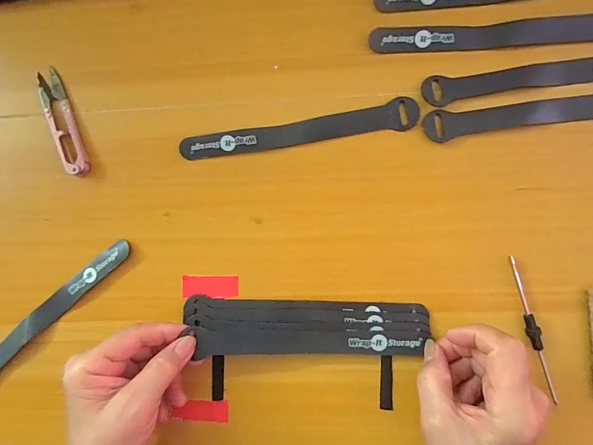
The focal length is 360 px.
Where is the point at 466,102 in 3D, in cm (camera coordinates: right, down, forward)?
(13.5, -9.5, 28.8)

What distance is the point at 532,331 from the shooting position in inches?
10.84

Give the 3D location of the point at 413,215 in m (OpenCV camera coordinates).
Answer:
(0.095, -0.006, 0.293)

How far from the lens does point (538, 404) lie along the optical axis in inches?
8.47

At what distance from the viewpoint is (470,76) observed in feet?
0.95

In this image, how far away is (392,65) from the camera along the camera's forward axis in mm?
296

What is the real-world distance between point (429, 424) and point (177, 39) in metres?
0.36

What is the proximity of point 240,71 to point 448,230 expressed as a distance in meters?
0.22

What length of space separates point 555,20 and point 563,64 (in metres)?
0.04

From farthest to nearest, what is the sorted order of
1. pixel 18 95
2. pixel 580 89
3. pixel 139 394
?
pixel 18 95 → pixel 580 89 → pixel 139 394

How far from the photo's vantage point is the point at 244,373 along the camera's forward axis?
0.30 metres

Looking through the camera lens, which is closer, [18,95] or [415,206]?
[415,206]

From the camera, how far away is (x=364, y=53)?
0.30 meters

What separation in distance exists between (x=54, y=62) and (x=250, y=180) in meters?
0.21

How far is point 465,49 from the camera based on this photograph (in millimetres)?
291

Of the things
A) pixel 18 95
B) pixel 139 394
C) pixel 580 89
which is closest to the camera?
pixel 139 394

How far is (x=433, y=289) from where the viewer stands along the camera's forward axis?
11.43 inches

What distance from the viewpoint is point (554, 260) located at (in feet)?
0.92

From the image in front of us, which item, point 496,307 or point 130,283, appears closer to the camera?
point 496,307

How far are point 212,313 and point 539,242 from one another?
267 mm

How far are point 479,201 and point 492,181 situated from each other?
0.02m

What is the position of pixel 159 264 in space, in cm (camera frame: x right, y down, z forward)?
(-11.8, 3.6, 31.2)

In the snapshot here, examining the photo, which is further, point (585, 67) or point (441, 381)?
point (585, 67)
